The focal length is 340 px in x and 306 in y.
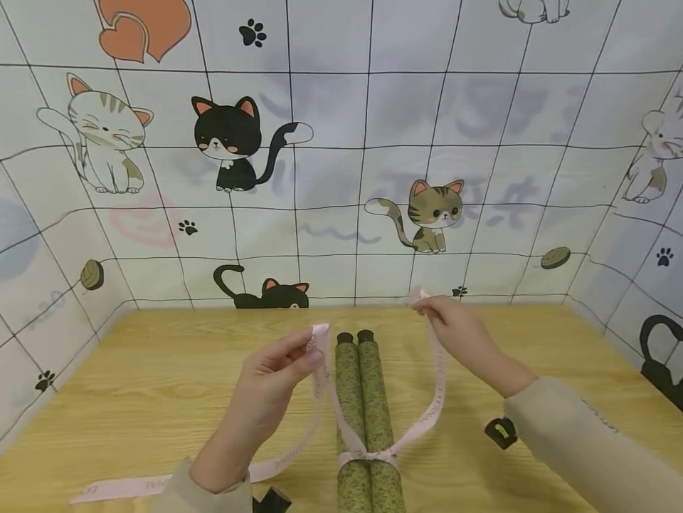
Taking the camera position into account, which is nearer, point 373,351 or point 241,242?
point 373,351

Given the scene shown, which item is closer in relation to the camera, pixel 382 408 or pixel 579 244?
pixel 382 408

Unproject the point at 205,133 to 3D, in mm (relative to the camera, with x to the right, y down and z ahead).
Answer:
(-216, -216, 535)

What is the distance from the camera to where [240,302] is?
74.0cm

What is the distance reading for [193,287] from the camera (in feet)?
2.311

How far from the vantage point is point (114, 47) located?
0.450 m

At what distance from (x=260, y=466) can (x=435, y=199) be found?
1.786ft

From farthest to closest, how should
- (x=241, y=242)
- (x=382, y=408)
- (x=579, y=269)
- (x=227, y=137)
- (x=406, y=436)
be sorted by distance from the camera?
(x=579, y=269), (x=241, y=242), (x=227, y=137), (x=382, y=408), (x=406, y=436)

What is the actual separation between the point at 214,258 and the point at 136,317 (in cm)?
21.6

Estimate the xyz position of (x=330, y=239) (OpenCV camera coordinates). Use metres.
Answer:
(-0.022, -0.038, 0.666)

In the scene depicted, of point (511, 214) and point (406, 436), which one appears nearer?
point (406, 436)

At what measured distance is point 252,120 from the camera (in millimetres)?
537

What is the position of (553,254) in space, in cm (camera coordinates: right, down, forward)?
(43.5, -0.5, 69.7)

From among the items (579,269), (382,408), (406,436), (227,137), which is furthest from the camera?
(579,269)

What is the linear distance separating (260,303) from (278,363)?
424 mm

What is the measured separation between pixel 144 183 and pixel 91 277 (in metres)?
0.220

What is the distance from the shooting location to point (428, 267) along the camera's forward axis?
72.0 centimetres

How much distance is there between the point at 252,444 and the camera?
0.303m

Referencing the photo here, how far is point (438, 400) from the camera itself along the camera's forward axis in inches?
17.78

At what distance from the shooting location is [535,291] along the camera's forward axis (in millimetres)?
754

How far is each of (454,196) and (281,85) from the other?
14.41 inches

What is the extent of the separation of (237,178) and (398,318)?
444mm

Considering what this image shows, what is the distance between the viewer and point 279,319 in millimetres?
728
